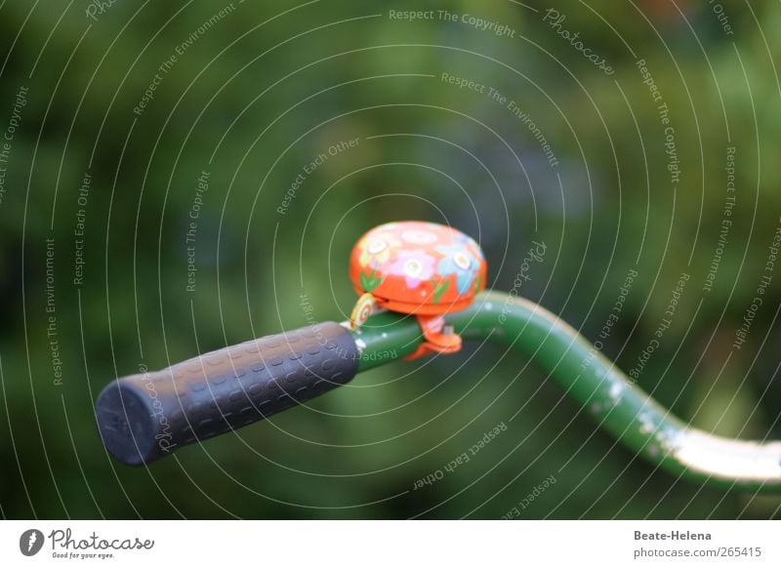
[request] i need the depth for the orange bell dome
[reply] 64.4cm
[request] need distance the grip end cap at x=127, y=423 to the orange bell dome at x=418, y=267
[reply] 15.7cm
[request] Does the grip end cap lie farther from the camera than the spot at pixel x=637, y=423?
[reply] nope
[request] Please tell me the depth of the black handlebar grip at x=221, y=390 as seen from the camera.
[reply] 55.5cm
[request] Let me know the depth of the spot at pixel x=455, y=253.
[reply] 65.3cm
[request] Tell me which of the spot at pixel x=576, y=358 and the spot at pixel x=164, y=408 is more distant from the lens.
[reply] the spot at pixel x=576, y=358
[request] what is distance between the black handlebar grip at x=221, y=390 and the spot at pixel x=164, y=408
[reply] 2.7cm
